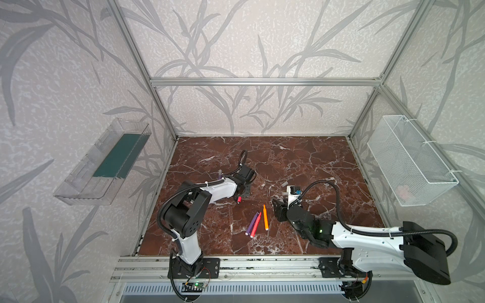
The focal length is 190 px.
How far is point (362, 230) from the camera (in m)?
0.518
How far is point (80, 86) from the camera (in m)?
0.604
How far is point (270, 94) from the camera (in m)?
1.057
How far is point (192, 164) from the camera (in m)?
1.097
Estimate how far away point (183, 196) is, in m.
0.508
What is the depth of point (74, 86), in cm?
58.9
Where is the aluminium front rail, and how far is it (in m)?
(232, 268), 0.765 m
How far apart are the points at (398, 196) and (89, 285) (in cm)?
118.5
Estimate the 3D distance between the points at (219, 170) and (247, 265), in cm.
49.5
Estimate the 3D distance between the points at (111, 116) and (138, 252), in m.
0.582
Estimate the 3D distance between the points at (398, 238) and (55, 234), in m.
0.925
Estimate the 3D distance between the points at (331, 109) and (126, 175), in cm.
109.2
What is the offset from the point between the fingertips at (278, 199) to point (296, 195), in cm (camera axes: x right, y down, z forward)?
5.4, -4.4, -11.3
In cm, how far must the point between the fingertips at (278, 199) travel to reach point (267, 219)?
13.4
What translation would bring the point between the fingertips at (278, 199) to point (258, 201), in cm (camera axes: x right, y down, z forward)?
-8.5, 4.2, 13.3
